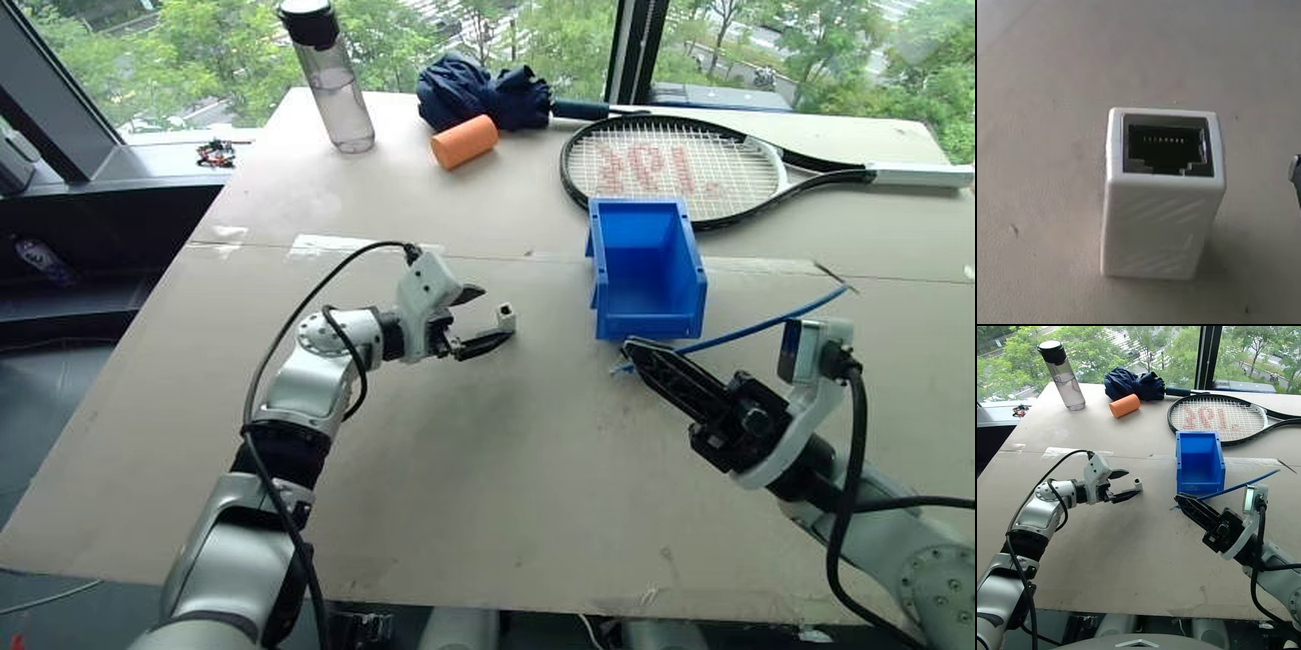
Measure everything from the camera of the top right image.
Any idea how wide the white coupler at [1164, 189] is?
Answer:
About 2.1 centimetres.
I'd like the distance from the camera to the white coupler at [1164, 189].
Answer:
About 9.9 centimetres.
